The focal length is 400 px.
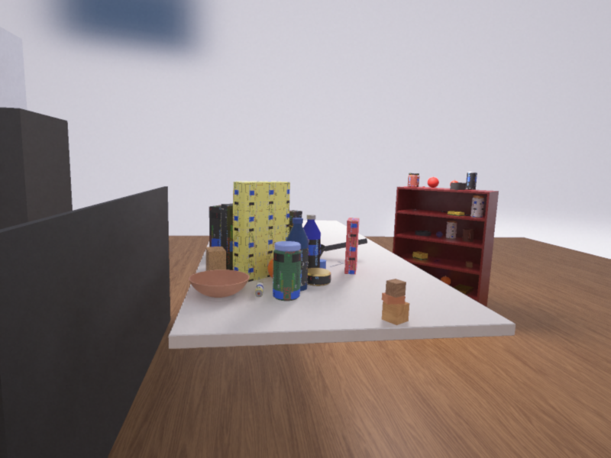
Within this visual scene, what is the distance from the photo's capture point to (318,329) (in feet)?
2.813

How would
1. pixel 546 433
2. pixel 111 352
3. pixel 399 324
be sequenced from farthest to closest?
1. pixel 546 433
2. pixel 111 352
3. pixel 399 324

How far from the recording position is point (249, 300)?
102.9 cm

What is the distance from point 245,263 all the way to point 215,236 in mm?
304

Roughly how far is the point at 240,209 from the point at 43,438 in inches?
28.30

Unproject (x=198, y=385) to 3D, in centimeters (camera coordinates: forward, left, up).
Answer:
(184.0, 48.8, -71.9)

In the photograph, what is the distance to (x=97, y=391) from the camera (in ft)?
4.174

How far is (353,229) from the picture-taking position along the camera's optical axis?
1293 mm

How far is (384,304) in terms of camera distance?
0.916 metres

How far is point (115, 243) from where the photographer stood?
1448 mm

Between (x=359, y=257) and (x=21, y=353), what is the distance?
1.098 m

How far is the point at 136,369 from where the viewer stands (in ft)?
5.739

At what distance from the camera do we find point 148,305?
197.4cm

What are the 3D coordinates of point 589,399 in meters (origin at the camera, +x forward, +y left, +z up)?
(1.829, -1.296, -0.778)

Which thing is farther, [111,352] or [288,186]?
[111,352]

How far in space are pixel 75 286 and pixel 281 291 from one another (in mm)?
573

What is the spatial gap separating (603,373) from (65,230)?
2510mm

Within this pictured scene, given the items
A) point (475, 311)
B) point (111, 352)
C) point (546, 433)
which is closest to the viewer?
point (475, 311)

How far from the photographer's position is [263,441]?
148.1 centimetres

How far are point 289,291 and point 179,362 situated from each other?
1.305 metres

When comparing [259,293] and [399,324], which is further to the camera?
[259,293]

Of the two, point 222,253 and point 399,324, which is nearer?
point 399,324

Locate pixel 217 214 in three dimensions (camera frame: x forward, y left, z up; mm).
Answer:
(1417, 311, 50)
